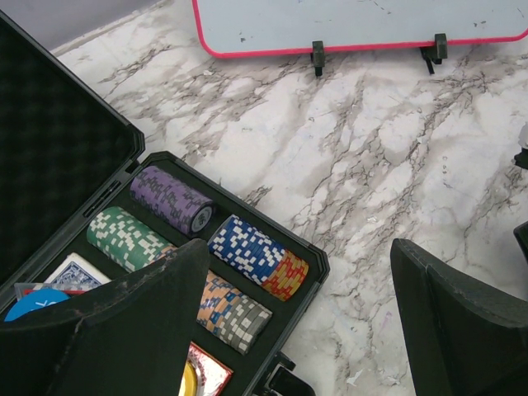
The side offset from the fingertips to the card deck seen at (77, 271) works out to 0.194 m left.
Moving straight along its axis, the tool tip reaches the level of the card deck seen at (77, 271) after 0.066 m.
